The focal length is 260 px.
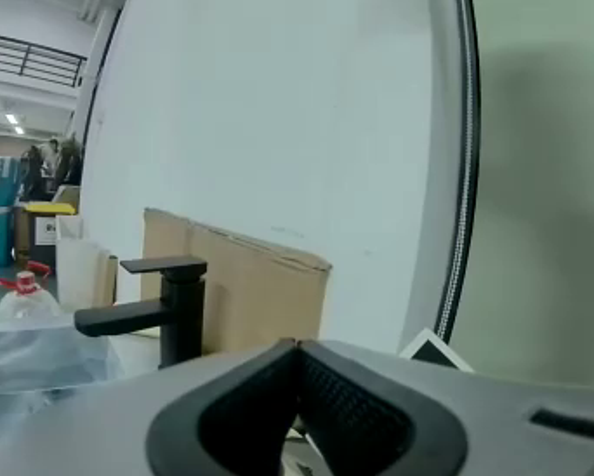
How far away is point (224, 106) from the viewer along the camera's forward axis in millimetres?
463

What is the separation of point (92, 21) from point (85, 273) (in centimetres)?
661.9

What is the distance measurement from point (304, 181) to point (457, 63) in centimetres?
33.0

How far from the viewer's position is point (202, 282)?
32.8cm

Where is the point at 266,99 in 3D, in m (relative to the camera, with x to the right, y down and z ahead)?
(-0.049, -0.222, 0.385)

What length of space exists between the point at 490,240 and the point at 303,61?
0.400m

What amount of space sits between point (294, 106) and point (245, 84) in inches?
5.69

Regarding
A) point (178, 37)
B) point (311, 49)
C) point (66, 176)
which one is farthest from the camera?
point (66, 176)

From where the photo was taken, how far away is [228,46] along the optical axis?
469 mm

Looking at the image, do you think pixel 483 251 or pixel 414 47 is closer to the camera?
pixel 414 47

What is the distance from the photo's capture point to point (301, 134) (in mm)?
340

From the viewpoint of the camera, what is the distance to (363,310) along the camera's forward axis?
25.9 centimetres

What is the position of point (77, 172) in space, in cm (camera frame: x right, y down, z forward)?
(-345.7, -96.0, 330.7)

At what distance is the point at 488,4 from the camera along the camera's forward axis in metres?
0.310

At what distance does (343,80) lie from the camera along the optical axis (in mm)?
272

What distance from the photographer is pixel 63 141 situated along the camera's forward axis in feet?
11.049

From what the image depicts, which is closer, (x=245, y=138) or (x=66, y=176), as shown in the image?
(x=245, y=138)

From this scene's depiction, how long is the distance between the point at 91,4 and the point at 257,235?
704.2cm

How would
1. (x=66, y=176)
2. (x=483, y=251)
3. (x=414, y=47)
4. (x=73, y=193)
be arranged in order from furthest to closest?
1. (x=66, y=176)
2. (x=73, y=193)
3. (x=483, y=251)
4. (x=414, y=47)

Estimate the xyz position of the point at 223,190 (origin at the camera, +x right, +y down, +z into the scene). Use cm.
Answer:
(-13.5, -8.6, 45.9)

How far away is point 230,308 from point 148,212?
44.3 cm

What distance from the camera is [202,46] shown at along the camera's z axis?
553 millimetres
